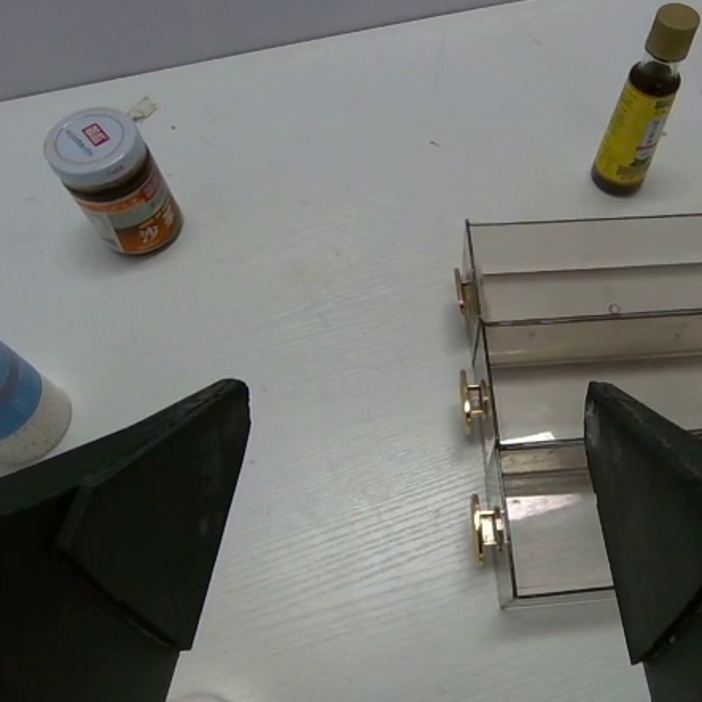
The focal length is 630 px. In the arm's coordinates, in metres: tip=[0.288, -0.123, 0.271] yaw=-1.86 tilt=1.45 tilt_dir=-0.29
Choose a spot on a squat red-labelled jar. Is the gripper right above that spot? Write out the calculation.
Squat red-labelled jar: at (94, 148)
Where the gripper would land: (409, 587)
Offset right in the picture: about -0.217 m
Offset up in the picture: about 0.252 m
Picture right, in the arm's axes = (cos(yaw), sin(yaw)) = (cos(-1.86), sin(-1.86)) = (-0.285, -0.958)
Picture up, in the arm's axes = (-sin(yaw), cos(yaw)) = (0.958, -0.285)
Move = offset right * picture right + offset up * picture up = -0.217 * (-0.285, -0.958) + 0.252 * (0.958, -0.285) = (0.303, 0.136) m
Goal = tip + move = (0.288, -0.123) + (0.303, 0.136) = (0.591, 0.013) m
Distance to move = sqrt(0.303^2 + 0.136^2) = 0.332 m
Lined up (within 0.02 m)? 0.332 >= 0.02, so no
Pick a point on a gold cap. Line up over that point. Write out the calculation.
Gold cap: at (675, 24)
Where the gripper would land: (409, 587)
Offset right in the picture: about 0.160 m
Offset up in the picture: about 0.311 m
Picture right, in the arm's axes = (cos(yaw), sin(yaw)) = (cos(-1.86), sin(-1.86)) = (-0.285, -0.958)
Picture up, in the arm's axes = (-sin(yaw), cos(yaw)) = (0.958, -0.285)
Move = offset right * picture right + offset up * picture up = 0.160 * (-0.285, -0.958) + 0.311 * (0.958, -0.285) = (0.252, -0.242) m
Goal = tip + move = (0.288, -0.123) + (0.252, -0.242) = (0.540, -0.365) m
Distance to move = sqrt(0.252^2 + (-0.242)^2) = 0.349 m
Lined up already (within 0.02 m)? 0.349 >= 0.02, so no
